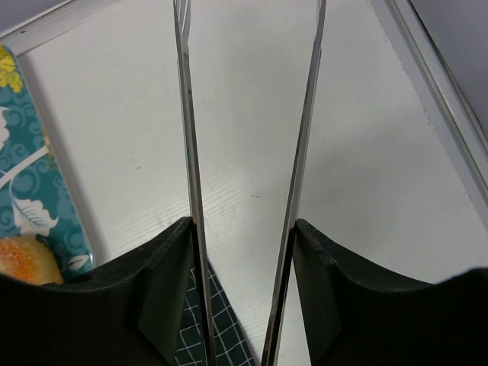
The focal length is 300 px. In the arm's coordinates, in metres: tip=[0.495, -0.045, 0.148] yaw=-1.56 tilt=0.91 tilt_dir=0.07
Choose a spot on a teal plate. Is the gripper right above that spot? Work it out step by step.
Teal plate: at (36, 203)
Spot straight below the gripper: (256, 210)
Gap right in the picture ~ -0.226 m
Gap up in the picture ~ 0.008 m
Picture right, in the arm's axes = (cos(yaw), sin(yaw)) = (cos(-1.56), sin(-1.56)) = (0.011, -1.000)
Picture up, in the arm's axes = (-sin(yaw), cos(yaw)) = (1.000, 0.011)
Move = gap right * picture right + gap up * picture up = -0.226 * (0.011, -1.000) + 0.008 * (1.000, 0.011) = (0.006, 0.226) m
Goal = tip + move = (0.495, -0.045) + (0.006, 0.226) = (0.501, 0.181) m
Length of the move = sqrt(0.006**2 + 0.226**2) = 0.226 m
Lined up (within 0.02 m)? 0.226 >= 0.02, so no
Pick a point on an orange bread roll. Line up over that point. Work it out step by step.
Orange bread roll: at (26, 261)
Spot straight below the gripper: (256, 210)
Gap right in the picture ~ -0.206 m
Gap up in the picture ~ -0.043 m
Picture right, in the arm's axes = (cos(yaw), sin(yaw)) = (cos(-1.56), sin(-1.56)) = (0.011, -1.000)
Picture up, in the arm's axes = (-sin(yaw), cos(yaw)) = (1.000, 0.011)
Move = gap right * picture right + gap up * picture up = -0.206 * (0.011, -1.000) + (-0.043) * (1.000, 0.011) = (-0.045, 0.206) m
Goal = tip + move = (0.495, -0.045) + (-0.045, 0.206) = (0.450, 0.161) m
Length of the move = sqrt((-0.045)**2 + 0.206**2) = 0.211 m
Lined up to begin with (within 0.02 m)? 0.211 >= 0.02, so no
